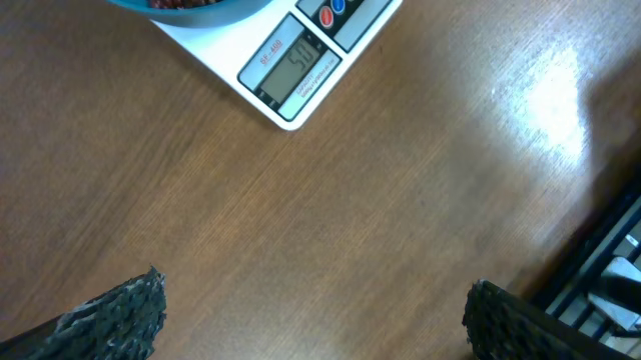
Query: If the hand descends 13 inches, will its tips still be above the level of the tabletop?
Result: no
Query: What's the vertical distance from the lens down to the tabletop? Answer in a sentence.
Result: The camera is 11.0 inches above the tabletop.
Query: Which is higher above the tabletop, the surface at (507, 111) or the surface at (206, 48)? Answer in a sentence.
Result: Of the surface at (507, 111) and the surface at (206, 48), the surface at (206, 48) is higher.
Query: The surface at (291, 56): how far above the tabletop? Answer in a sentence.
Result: Relative to the tabletop, the height of the surface at (291, 56) is 0.8 inches.
